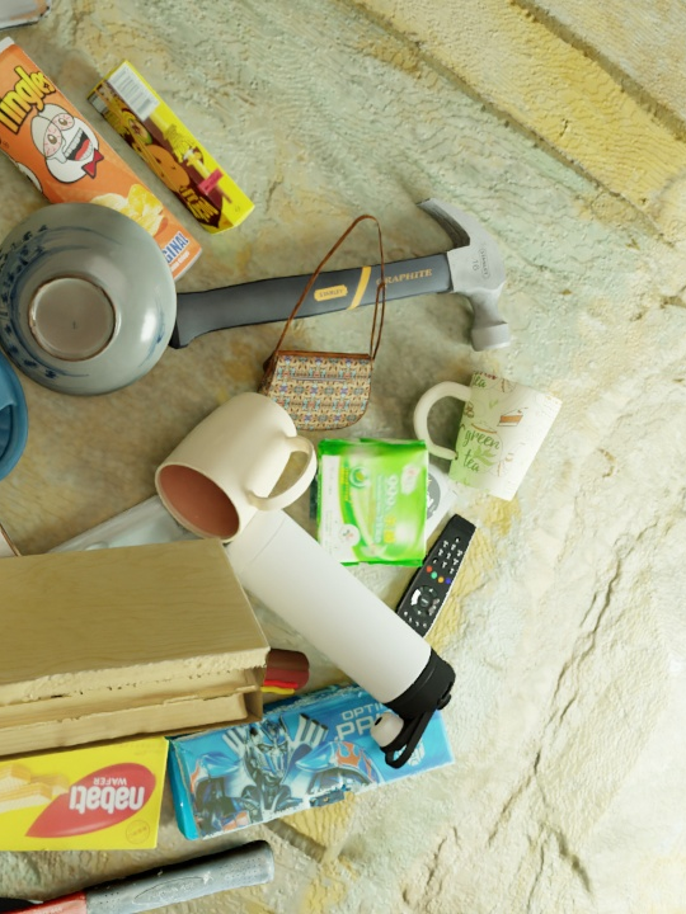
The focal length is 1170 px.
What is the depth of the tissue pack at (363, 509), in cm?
99.5
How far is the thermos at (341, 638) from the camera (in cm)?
96.2
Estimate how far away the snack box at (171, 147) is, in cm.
91.4
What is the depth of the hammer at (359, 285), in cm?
98.9
